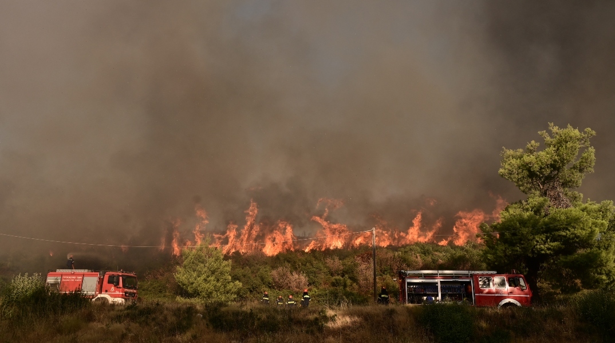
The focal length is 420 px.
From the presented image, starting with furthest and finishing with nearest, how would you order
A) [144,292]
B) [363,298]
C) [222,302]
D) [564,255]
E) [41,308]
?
1. [144,292]
2. [363,298]
3. [564,255]
4. [222,302]
5. [41,308]

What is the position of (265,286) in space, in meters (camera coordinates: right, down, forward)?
(-6.38, 17.65, 64.25)

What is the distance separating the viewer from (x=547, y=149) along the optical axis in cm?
3653

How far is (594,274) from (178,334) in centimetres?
2888

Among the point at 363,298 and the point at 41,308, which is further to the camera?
the point at 363,298

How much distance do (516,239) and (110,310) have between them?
28852mm

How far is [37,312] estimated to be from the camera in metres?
19.9

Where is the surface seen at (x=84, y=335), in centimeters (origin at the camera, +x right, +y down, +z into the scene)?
(-969, 715, 1816)

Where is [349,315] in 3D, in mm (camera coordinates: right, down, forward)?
(2196, 7513, 21797)

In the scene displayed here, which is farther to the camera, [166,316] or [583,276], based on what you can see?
[583,276]

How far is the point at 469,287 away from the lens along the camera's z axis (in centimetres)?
2567

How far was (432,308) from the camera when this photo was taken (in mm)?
20609

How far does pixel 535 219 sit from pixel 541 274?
4.60 meters

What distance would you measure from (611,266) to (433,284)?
47.1 ft

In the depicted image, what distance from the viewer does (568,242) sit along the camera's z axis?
102 feet

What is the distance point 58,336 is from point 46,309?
3.13 metres

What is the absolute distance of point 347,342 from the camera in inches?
747

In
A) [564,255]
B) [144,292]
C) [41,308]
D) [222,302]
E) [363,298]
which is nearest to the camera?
[41,308]

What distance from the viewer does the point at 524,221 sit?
108 ft

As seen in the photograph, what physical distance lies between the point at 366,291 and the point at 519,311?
37.1m

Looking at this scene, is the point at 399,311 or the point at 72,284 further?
the point at 72,284

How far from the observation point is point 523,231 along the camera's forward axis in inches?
1277

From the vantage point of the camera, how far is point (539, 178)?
122ft
